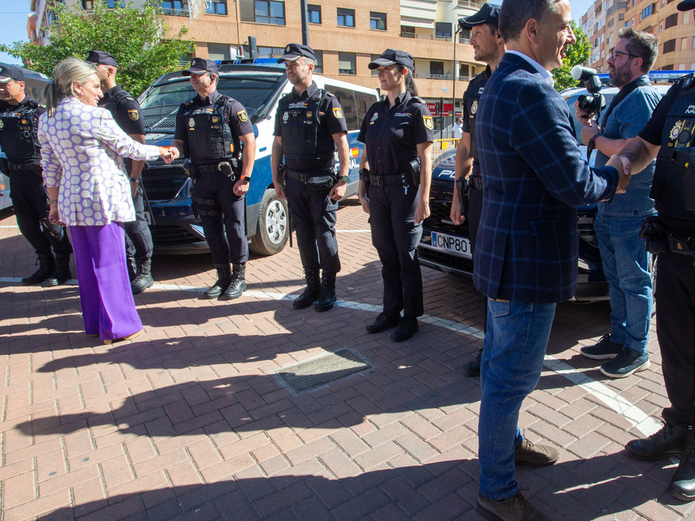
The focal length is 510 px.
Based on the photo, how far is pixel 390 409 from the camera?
10.1ft

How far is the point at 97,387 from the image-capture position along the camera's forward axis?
3.60m

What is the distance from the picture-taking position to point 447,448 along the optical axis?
8.82 ft

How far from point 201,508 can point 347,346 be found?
5.74 ft

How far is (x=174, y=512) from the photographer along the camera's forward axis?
7.86 feet

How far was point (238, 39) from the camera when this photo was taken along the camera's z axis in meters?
32.9

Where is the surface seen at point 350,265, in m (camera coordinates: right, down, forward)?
(0.05, 0.05, 6.13)

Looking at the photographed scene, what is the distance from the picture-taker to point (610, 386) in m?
3.17

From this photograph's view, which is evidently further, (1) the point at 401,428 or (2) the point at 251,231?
(2) the point at 251,231

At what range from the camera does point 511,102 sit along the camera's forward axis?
68.6 inches

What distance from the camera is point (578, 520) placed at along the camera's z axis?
85.2 inches

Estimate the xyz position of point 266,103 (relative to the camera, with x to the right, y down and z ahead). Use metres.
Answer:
(-0.94, -1.87, 6.12)

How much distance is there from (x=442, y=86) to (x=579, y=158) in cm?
4122

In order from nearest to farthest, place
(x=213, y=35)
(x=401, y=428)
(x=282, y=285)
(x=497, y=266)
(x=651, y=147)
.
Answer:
(x=497, y=266) → (x=651, y=147) → (x=401, y=428) → (x=282, y=285) → (x=213, y=35)

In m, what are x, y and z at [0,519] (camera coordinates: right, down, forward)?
(-1.52, 1.14, 2.46)

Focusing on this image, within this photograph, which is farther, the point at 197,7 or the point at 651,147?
the point at 197,7

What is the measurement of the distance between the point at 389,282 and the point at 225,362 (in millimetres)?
1380

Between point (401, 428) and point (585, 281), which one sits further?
point (585, 281)

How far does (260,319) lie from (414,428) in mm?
2090

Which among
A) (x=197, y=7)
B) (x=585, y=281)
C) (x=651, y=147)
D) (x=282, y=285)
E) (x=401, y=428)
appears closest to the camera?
(x=651, y=147)

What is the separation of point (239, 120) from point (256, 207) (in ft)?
4.53

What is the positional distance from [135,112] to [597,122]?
4.34 meters

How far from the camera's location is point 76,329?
4603 mm
